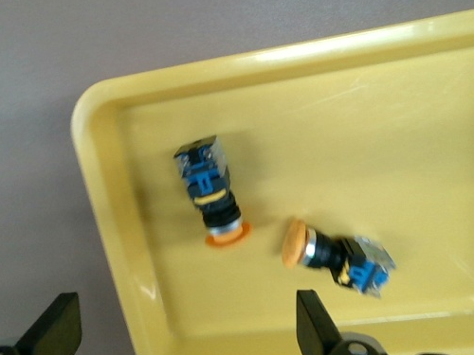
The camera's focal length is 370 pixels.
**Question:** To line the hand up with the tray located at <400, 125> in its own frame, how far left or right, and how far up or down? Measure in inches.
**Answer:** 6.0 in to the right; 3.0 in up

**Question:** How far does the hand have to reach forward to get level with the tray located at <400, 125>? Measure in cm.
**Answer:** about 11.5 cm

